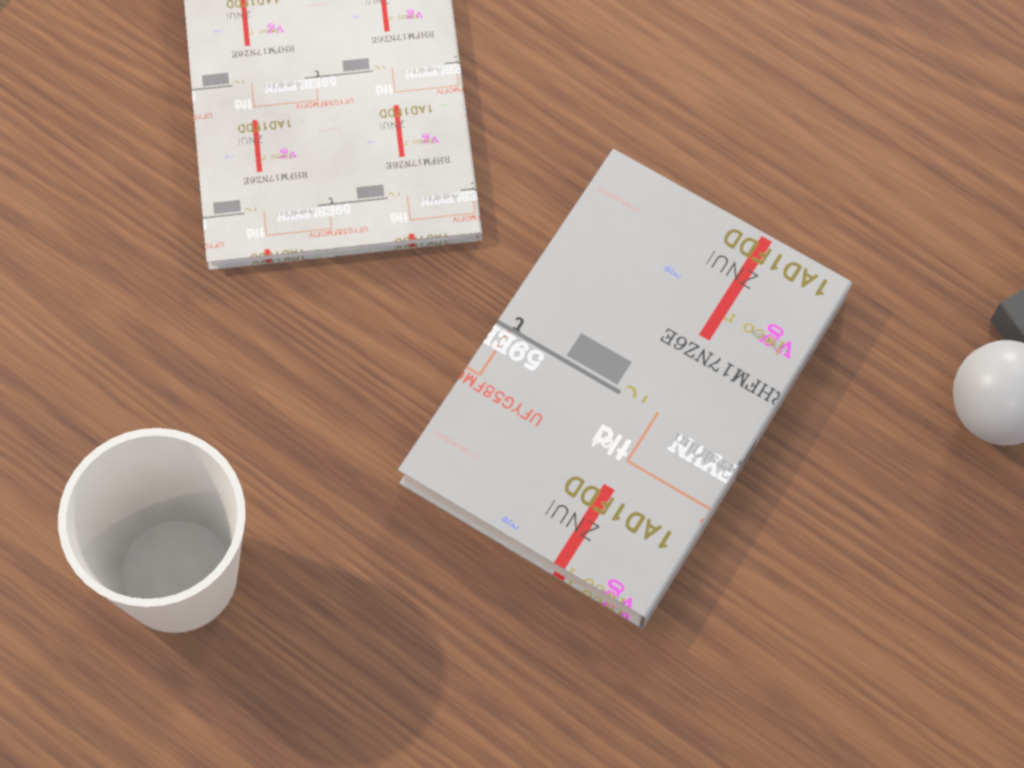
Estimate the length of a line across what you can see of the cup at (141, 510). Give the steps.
Real size ≈ 7.9 cm
Edge pixels: (78, 466), (236, 576)
Size in pixels = √((236 - 78)² + (576 - 466)²) = 193 px
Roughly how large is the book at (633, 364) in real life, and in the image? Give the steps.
Real size ≈ 18.5 cm
Edge pixels: (518, 553), (727, 212)
Size in pixels = √((727 - 518)² + (553 - 212)²) = 400 px
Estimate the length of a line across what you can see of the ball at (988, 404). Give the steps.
Real size ≈ 4.3 cm
Edge pixels: (988, 343), (988, 441)
Size in pixels = 441 - 343 = 98 px
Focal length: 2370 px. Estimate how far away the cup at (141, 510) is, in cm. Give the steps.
Distance = focal length × real size / size in pixels = 2370 × 7.9 / 193 = 97.0 cm
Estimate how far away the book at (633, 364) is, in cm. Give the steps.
Distance = focal length × real size / size in pixels = 2370 × 18.5 / 400 = 109.6 cm
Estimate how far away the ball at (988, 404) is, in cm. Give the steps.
Distance = focal length × real size / size in pixels = 2370 × 4.3 / 98 = 104.0 cm
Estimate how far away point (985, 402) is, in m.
1.033
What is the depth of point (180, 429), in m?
1.066
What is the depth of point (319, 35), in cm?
112.6
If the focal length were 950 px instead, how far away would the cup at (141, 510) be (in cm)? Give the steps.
Distance = focal length × real size / size in pixels = 950 × 7.9 / 193 = 38.9 cm
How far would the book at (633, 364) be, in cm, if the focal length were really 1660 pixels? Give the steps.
Distance = focal length × real size / size in pixels = 1660 × 18.5 / 400 = 76.8 cm
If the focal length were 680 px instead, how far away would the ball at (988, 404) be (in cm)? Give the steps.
Distance = focal length × real size / size in pixels = 680 × 4.3 / 98 = 29.8 cm
